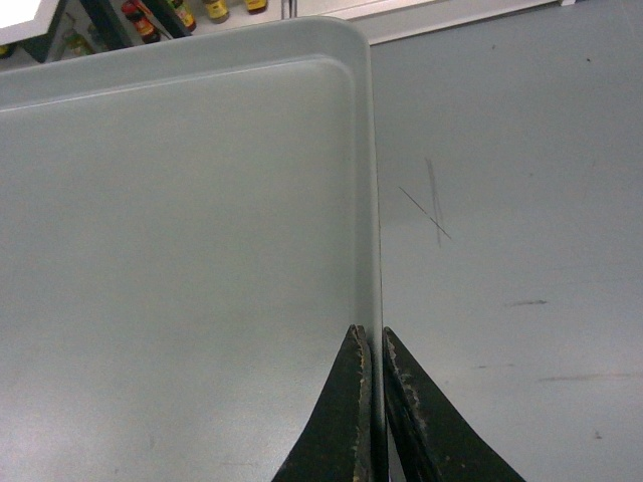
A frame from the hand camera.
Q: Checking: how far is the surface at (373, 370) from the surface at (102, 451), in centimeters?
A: My estimate is 7.5 cm.
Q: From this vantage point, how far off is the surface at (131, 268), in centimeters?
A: Its depth is about 13.6 cm.
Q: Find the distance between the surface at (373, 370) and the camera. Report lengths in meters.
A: Estimated at 0.095 m.
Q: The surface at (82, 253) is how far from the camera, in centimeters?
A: 14.4 cm.
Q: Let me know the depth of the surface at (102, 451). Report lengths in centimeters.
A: Maybe 10.5 cm.
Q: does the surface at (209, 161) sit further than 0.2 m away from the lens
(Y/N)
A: N
